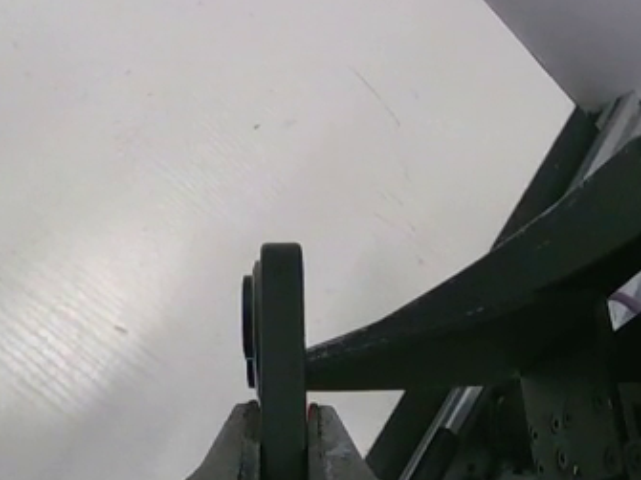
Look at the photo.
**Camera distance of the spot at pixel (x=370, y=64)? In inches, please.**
20.9 in.

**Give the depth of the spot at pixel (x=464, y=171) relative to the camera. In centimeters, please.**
55.0 cm.

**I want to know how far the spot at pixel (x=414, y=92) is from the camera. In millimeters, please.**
544 mm.

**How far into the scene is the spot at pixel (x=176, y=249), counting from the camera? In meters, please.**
0.432 m.

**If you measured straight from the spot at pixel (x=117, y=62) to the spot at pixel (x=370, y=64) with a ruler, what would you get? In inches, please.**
6.9 in.

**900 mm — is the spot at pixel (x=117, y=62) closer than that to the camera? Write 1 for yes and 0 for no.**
1

